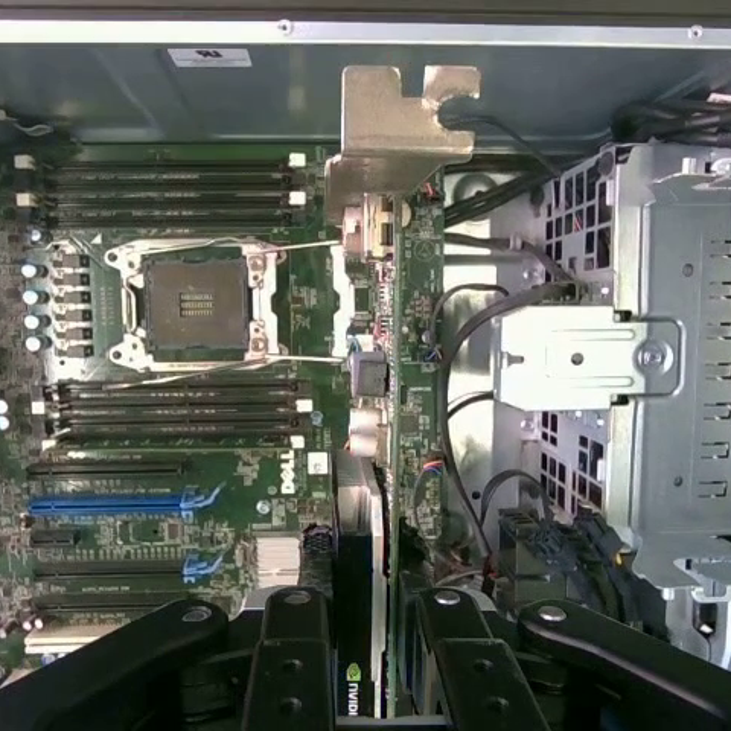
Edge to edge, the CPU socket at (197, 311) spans 8.5 centimeters.
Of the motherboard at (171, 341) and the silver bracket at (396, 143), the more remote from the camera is the motherboard.
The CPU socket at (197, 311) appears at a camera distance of 34.3 centimeters.
